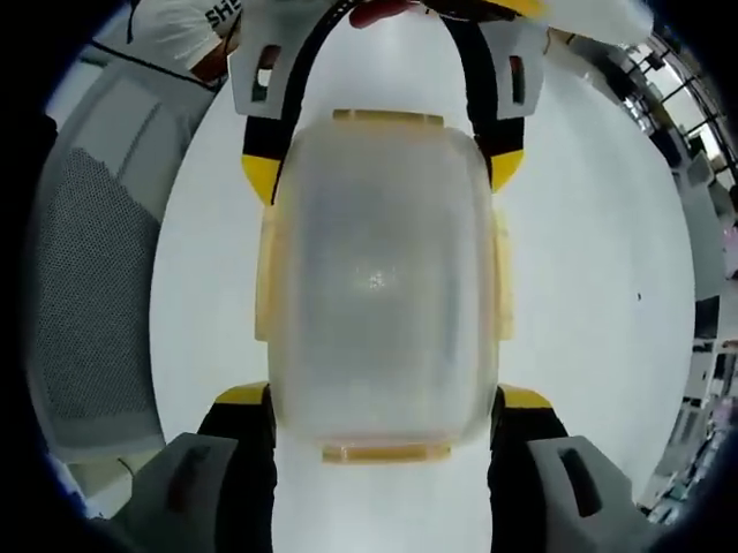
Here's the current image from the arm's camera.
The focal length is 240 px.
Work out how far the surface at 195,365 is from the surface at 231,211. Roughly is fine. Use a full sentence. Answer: The estimated distance from the surface at 231,211 to the surface at 195,365 is 139 mm.
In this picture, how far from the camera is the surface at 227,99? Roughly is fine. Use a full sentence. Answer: Looking through the camera, the surface at 227,99 is about 193 mm away.
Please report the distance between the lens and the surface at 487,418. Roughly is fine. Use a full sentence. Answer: The surface at 487,418 lies at roughly 99 mm from the camera.
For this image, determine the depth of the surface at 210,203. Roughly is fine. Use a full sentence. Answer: Seen from the camera, the surface at 210,203 lies at a depth of 177 mm.
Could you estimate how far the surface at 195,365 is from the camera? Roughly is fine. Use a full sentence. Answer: The z-distance from the camera to the surface at 195,365 is 161 mm.
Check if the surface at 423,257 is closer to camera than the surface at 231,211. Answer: Yes.
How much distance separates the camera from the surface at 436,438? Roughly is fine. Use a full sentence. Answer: Seen from the camera, the surface at 436,438 lies at a depth of 95 mm.
